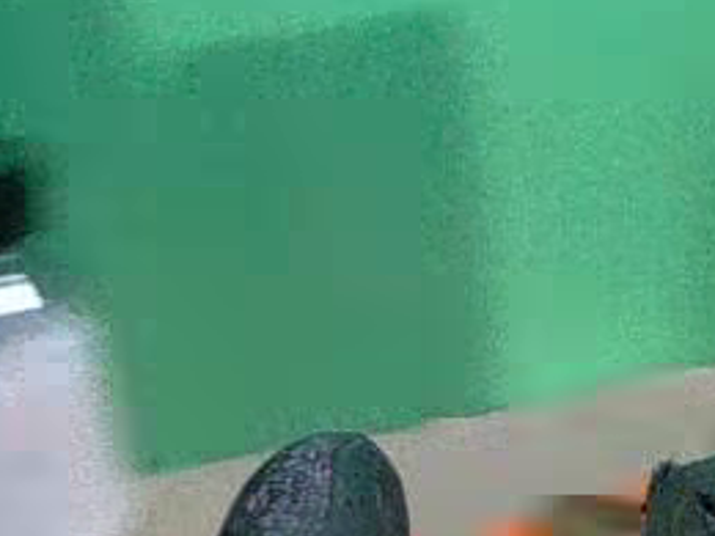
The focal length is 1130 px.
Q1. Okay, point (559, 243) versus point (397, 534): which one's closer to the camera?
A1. Point (397, 534).

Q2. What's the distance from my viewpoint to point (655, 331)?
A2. 512 millimeters.

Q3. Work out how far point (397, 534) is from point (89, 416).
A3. 355 millimeters.

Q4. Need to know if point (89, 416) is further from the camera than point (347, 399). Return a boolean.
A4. False

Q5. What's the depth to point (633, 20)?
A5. 465 millimeters.

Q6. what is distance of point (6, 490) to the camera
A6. 390 millimeters.

